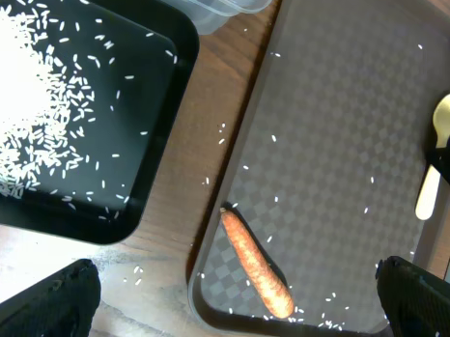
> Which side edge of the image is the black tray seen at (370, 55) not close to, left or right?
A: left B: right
A
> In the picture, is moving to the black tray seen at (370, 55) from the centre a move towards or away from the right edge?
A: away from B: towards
B
